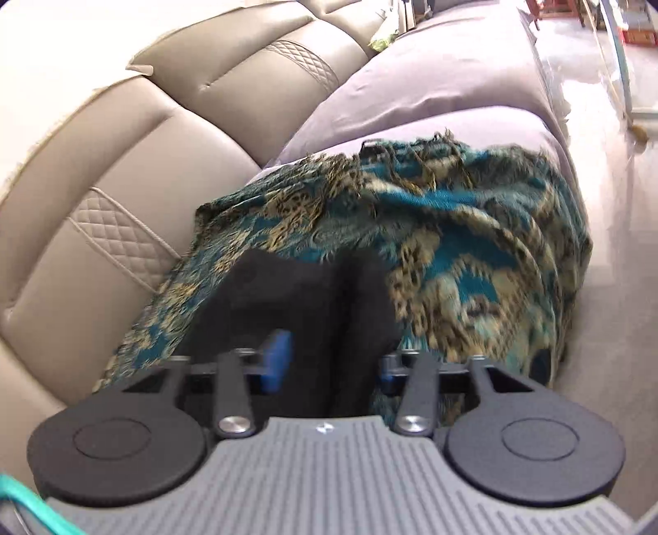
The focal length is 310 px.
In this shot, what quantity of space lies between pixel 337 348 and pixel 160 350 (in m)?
0.20

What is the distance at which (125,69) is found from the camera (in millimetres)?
529

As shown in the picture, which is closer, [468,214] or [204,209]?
[468,214]

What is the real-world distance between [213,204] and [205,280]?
20.2 cm

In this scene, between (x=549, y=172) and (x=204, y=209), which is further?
(x=204, y=209)

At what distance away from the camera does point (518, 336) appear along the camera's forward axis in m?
0.14

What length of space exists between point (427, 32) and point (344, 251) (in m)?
0.86

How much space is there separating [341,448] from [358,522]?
0.70 inches

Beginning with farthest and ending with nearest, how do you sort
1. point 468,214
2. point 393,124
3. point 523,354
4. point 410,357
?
point 393,124, point 468,214, point 523,354, point 410,357

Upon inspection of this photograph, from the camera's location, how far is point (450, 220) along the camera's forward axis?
0.18m

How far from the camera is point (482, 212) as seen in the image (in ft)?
0.57

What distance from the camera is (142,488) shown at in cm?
3.4

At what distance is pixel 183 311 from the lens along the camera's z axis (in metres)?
0.28

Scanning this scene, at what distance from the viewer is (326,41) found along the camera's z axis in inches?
32.12

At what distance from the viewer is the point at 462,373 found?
0.08 meters

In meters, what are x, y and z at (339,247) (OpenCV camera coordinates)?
(0.008, -0.013, 0.220)

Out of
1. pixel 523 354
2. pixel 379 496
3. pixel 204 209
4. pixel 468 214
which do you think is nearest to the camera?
pixel 379 496

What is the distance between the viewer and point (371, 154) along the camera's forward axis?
0.26 metres

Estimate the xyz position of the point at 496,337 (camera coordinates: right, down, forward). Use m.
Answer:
(0.087, 0.037, 0.138)

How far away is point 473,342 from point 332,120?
53.4 centimetres

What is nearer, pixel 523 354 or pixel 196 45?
pixel 523 354

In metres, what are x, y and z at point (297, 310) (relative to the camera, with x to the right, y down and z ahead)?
(-0.018, 0.027, 0.182)

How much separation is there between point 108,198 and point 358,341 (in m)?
0.56
